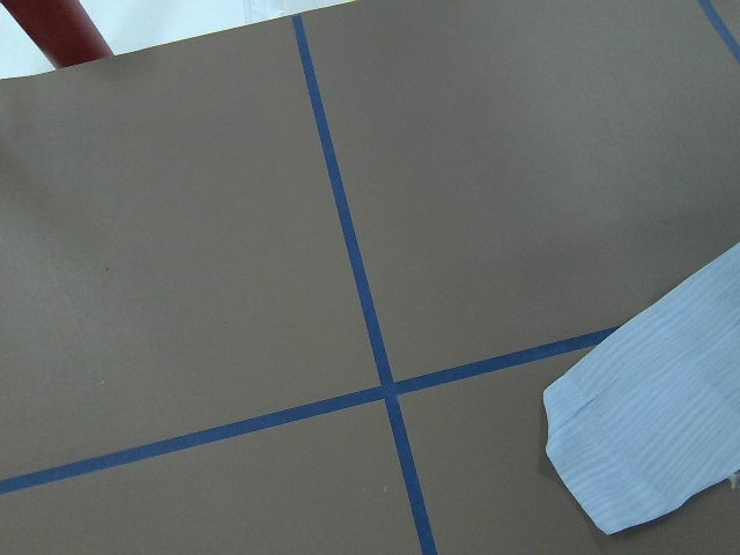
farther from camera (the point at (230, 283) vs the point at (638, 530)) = The point at (230, 283)
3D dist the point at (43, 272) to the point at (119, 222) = 0.076 metres
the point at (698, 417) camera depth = 0.386 metres
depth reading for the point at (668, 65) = 0.502 metres
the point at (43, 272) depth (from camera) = 0.465 metres
